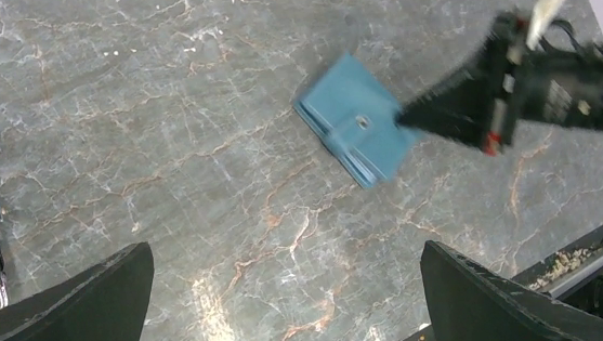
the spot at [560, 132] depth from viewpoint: 60 cm
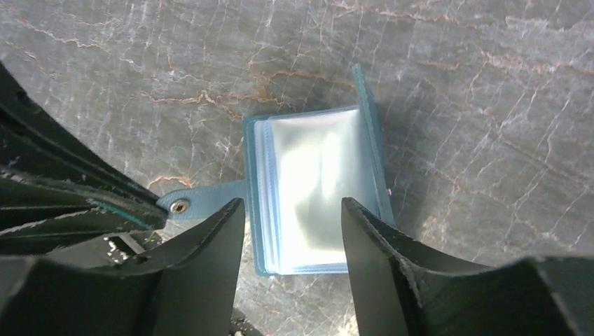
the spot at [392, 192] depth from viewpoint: 18 cm
